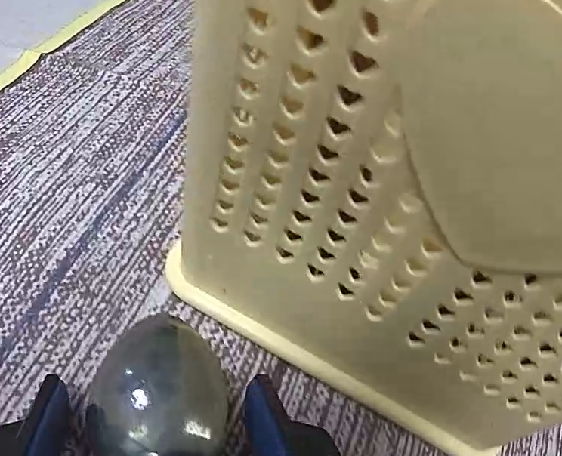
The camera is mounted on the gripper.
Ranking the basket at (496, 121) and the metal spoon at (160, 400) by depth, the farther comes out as the metal spoon.
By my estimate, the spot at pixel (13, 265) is 5.1 inches from the camera.
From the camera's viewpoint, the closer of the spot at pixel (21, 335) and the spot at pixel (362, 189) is the spot at pixel (362, 189).
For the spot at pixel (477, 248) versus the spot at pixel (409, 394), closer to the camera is the spot at pixel (477, 248).
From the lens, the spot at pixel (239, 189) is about 3.9 inches away.
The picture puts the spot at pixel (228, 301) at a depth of 5.3 inches.
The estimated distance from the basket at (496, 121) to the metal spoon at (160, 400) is 3.4 inches.
